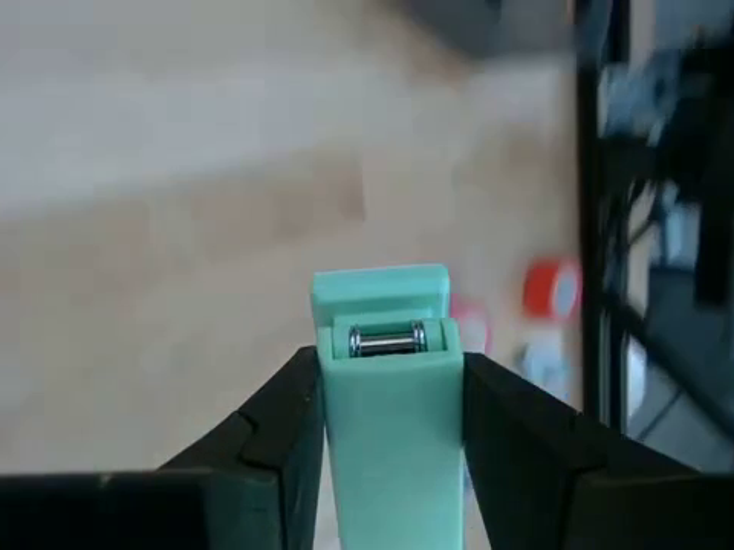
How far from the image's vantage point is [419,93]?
1.101 ft

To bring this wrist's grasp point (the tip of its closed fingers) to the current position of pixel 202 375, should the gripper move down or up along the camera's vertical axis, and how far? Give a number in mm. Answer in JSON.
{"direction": "down", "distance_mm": 32}

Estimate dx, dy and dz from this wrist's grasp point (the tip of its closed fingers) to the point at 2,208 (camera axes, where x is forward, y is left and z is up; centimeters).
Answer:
(7.7, 14.8, 4.6)

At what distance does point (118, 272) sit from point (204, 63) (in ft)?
0.353

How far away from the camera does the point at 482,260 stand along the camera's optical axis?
408 millimetres

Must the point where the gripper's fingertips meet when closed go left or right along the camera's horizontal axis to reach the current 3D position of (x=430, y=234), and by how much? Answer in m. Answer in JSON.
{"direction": "right", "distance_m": 0.041}

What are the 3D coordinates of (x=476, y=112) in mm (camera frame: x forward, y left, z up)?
(378, -82, 123)

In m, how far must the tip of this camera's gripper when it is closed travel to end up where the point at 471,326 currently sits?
0.271

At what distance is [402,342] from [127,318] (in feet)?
0.563

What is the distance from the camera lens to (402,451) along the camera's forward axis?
0.327 ft

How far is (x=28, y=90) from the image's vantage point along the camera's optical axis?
0.615 ft

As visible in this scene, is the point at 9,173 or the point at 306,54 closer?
the point at 9,173

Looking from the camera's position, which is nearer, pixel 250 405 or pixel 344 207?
pixel 250 405

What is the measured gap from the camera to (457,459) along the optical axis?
10.1 centimetres

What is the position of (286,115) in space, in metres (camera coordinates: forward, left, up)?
(0.268, 0.044, 0.087)

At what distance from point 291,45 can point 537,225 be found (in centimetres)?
28.5

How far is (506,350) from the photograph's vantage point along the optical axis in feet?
1.480

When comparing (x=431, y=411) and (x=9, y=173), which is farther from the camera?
(x=9, y=173)

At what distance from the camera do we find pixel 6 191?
0.186 metres

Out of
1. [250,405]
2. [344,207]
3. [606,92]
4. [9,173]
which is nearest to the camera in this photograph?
[250,405]

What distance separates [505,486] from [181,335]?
0.653ft

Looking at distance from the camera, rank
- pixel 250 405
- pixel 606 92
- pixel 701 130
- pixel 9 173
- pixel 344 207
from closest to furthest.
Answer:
pixel 250 405
pixel 9 173
pixel 344 207
pixel 701 130
pixel 606 92

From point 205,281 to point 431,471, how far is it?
0.179m

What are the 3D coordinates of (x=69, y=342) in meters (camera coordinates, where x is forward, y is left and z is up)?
(0.208, 0.130, -0.030)

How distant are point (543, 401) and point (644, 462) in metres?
0.020

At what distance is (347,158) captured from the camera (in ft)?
0.988

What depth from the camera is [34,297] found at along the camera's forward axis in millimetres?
197
